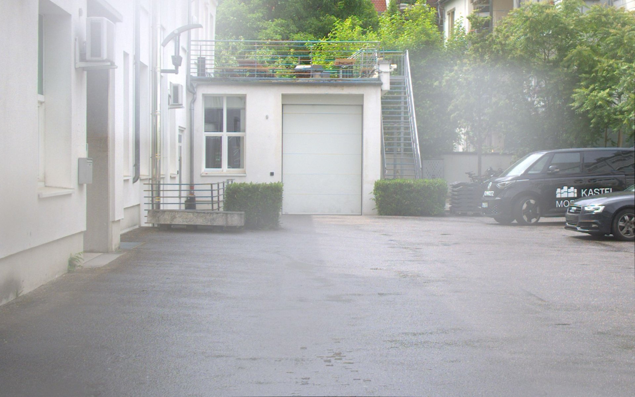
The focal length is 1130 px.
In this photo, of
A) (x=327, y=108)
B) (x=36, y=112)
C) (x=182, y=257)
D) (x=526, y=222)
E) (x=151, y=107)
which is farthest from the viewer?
(x=327, y=108)

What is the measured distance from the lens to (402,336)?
9.23m

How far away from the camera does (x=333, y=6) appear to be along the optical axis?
64804 mm

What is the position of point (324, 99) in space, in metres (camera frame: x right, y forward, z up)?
(0.27, 34.33, 2.87)

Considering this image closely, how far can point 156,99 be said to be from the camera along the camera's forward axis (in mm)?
24942

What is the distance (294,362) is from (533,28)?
111 ft

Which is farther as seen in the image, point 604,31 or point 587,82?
point 604,31

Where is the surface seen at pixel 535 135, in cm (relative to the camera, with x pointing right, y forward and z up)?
(824, 4230, 218)

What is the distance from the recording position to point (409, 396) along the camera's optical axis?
22.2 ft

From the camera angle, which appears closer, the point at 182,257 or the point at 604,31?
the point at 182,257

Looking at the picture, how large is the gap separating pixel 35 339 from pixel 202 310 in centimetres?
225

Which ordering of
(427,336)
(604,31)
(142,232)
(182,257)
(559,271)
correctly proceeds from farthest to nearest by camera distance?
(604,31), (142,232), (182,257), (559,271), (427,336)

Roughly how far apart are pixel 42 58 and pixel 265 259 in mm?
5559

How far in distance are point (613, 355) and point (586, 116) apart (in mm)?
32637

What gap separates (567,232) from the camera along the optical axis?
23.0 metres

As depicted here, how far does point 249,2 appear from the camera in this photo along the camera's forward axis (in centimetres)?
6072

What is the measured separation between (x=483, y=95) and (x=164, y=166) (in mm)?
17014

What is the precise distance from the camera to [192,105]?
107 feet

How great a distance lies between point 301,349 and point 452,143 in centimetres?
3650

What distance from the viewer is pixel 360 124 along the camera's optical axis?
34.5 metres

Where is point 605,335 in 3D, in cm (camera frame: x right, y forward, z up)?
(242, 945, -116)

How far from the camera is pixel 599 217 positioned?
2223 centimetres

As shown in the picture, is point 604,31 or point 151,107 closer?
point 151,107
